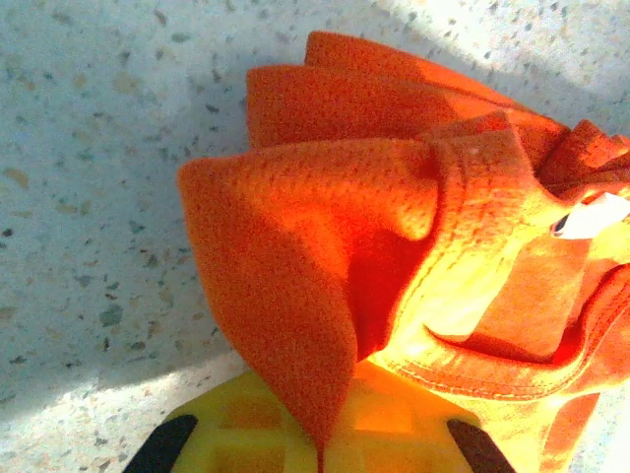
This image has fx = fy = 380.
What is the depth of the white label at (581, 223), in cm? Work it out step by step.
Real size ≈ 2.2 cm
Edge pixels: (558, 238), (623, 198)
Size in the image = √((623 - 558)² + (238 - 198)²) = 76 px
Distance from the camera = focal length × real size / size in the image = 380 × 2.2 / 76 = 11.0 cm
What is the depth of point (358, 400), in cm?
6.9
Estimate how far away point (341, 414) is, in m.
0.064
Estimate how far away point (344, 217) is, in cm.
6.7
